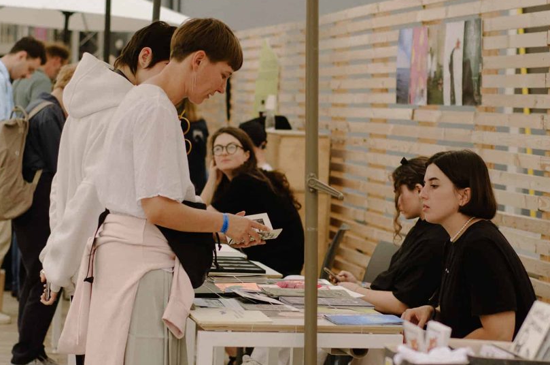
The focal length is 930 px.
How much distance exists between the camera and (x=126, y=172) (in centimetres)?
275

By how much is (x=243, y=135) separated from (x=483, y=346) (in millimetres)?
3012

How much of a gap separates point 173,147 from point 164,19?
20.7ft

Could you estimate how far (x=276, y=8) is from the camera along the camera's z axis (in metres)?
10.9

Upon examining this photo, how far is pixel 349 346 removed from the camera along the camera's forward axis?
9.76 feet

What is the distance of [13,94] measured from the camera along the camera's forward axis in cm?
862

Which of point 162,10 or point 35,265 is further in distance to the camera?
point 162,10

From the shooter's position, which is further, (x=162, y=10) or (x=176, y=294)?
(x=162, y=10)

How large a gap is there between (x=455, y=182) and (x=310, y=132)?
776mm

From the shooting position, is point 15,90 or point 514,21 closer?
point 514,21

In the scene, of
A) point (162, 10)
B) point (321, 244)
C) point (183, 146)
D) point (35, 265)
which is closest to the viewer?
point (183, 146)

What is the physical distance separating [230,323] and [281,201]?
2.24m

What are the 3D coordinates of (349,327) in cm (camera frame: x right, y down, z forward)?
(24, 46, 297)

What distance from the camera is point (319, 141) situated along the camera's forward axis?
771 centimetres

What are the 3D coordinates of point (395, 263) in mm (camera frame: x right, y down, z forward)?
(506, 339, 3913)

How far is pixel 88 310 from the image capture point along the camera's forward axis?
292 cm

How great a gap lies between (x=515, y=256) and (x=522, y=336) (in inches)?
34.8

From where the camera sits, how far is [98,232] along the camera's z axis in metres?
2.86

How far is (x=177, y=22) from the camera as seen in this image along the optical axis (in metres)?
9.12

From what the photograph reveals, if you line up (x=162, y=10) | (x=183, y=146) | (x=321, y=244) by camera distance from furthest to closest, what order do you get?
(x=162, y=10), (x=321, y=244), (x=183, y=146)

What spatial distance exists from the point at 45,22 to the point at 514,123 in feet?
21.8

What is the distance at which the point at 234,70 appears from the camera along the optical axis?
2.86 meters

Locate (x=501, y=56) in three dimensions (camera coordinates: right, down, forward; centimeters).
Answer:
(127, -71, 521)
